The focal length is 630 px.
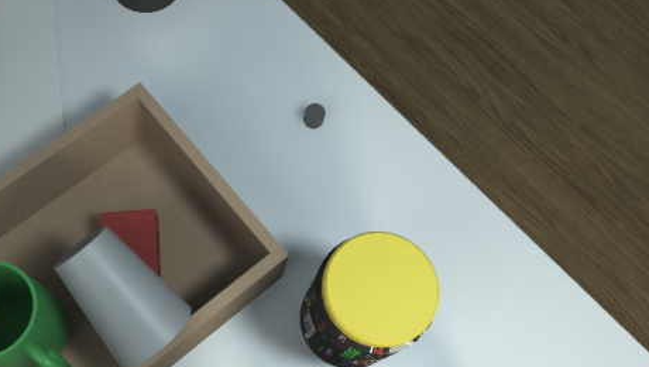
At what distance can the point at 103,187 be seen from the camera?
572 millimetres

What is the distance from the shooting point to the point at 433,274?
44.0cm

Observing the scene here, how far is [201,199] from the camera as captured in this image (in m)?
0.581

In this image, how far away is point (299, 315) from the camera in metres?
0.552

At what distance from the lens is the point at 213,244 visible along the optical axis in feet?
1.858

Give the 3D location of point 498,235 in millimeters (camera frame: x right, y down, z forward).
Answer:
(160, 49, 612)

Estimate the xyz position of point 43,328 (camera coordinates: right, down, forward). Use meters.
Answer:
(-0.210, 0.108, 0.447)

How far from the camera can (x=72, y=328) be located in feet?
1.711

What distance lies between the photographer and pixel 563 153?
1.500 metres

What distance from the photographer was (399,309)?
42.8 cm

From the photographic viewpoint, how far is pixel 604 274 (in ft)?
4.604

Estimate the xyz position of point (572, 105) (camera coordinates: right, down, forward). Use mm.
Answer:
(563, -177, 1550)
